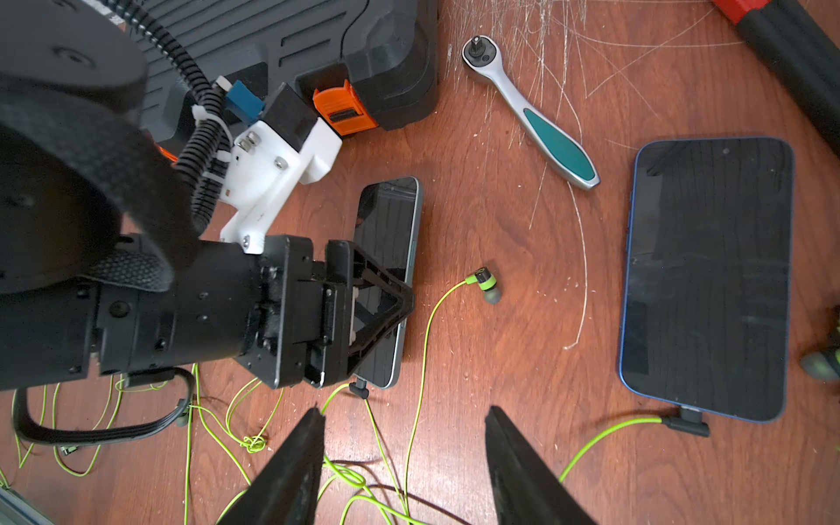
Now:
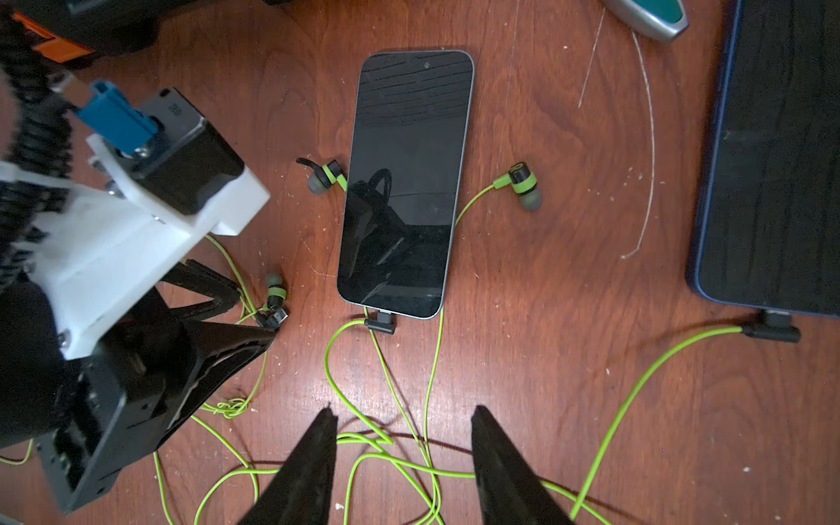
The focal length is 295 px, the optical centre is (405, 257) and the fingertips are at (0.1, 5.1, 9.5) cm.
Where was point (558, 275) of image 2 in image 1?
[515, 358]
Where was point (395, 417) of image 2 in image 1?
[382, 468]
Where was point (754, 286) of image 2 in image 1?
[668, 384]
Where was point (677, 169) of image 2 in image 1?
[604, 281]
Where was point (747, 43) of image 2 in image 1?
[642, 197]
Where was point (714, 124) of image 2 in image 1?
[626, 251]
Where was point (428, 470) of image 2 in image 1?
[405, 518]
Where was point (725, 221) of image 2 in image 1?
[643, 328]
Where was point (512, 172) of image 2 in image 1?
[477, 274]
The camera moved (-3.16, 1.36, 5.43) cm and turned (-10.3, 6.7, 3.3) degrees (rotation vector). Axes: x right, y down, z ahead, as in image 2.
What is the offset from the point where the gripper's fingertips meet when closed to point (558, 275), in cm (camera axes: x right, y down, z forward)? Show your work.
Same point in image 1: (515, 358)
Lens distortion: small
With the camera's turn undone = (515, 358) rotated by (10.3, -6.7, -3.3) degrees = (477, 294)
Disparity in x = 477 − 558 = -81 px
Pixels from centre = 477 − 405 = 72 px
Depth = (focal length × move right − pixels from centre × move ahead) ÷ disparity = (295 × (-3.16) − 72 × 5.43) ÷ (-81) = (-932.2 − 390.96) ÷ (-81) = -1323.16 ÷ (-81) = 16.3 cm
Right of the camera = (x − centre x) × depth ÷ focal length = (558 − 405) × 16.3 ÷ 295 = 8.5 cm
Down from the camera = (y − centre y) × depth ÷ focal length = (275 − 257) × 16.3 ÷ 295 = 1.0 cm
Offset = (right, down, depth) − fingertips = (8.5, 1.0, 16.3) − (0.1, 5.1, 9.5) = (8.4, -4.1, 6.8) cm
Would the fingertips close on that exact spot? no
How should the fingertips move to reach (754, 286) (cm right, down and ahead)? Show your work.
Same point in image 1: (668, 384)
Lens distortion: small
With the camera's turn undone = (668, 384) rotated by (10.3, -6.7, -3.3) degrees = (605, 305)
Disparity in x = 605 − 754 = -149 px
Pixels from centre = 605 − 405 = 200 px
Depth = (focal length × move right − pixels from centre × move ahead) ÷ disparity = (295 × (-3.16) − 200 × 5.43) ÷ (-149) = (-932.2 − 1086) ÷ (-149) = -2018.2 ÷ (-149) = 13.5 cm
Right of the camera = (x − centre x) × depth ÷ focal length = (754 − 405) × 13.5 ÷ 295 = 16.0 cm
Down from the camera = (y − centre y) × depth ÷ focal length = (286 − 257) × 13.5 ÷ 295 = 1.3 cm
Offset = (right, down, depth) − fingertips = (16.0, 1.3, 13.5) − (0.1, 5.1, 9.5) = (15.9, -3.8, 4.0) cm
Would the fingertips close on that exact spot? no
